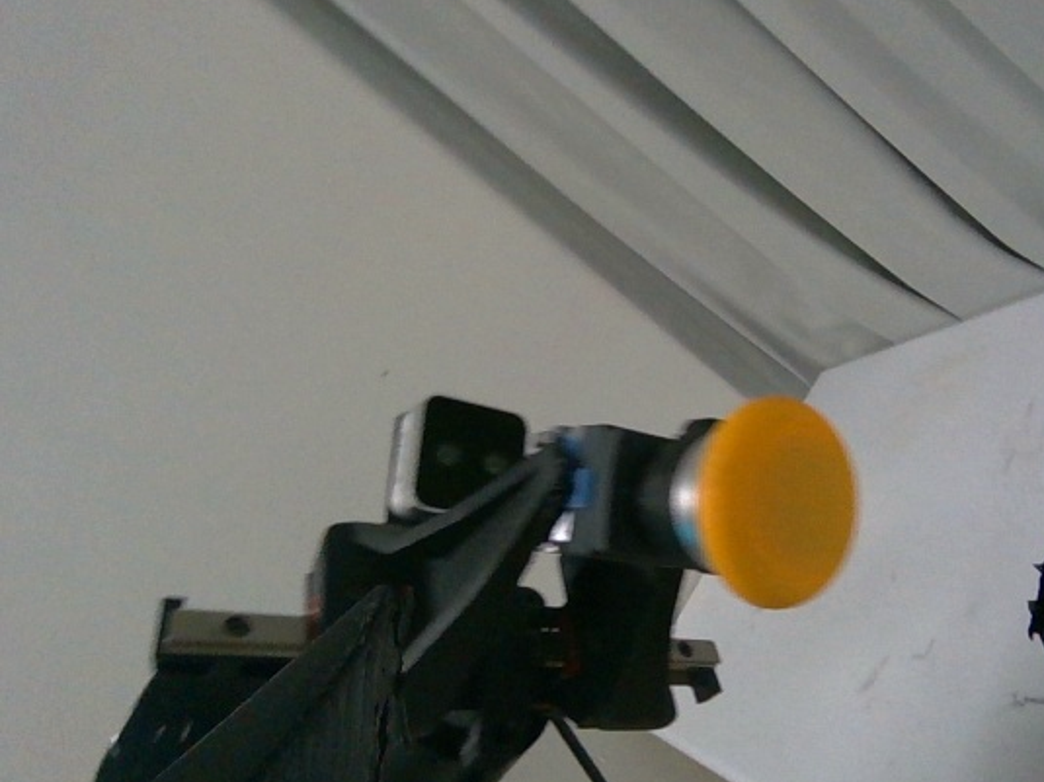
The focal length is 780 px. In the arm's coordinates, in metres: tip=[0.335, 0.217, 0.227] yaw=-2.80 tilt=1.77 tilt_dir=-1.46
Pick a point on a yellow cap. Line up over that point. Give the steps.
Yellow cap: pixel (773, 474)
Going straight down, the gripper lands: below the image
Gap right in the image ~ 0.015 m
Gap up in the image ~ 0.032 m
Image right, in the arm's axes = (cos(yaw), sin(yaw)) = (cos(-2.80), sin(-2.80)) = (-0.942, -0.335)
Image up, in the arm's axes = (-sin(yaw), cos(yaw)) = (0.335, -0.942)
Move = gap right * image right + gap up * image up = 0.015 * (-0.942, -0.335) + 0.032 * (0.335, -0.942) = (-0.003, -0.035) m
Goal = tip + move = (0.335, 0.217) + (-0.003, -0.035) = (0.332, 0.182) m
Length of the move = sqrt((-0.003)**2 + (-0.035)**2) = 0.035 m
Already lined up (within 0.02 m)? 0.035 >= 0.02, so no
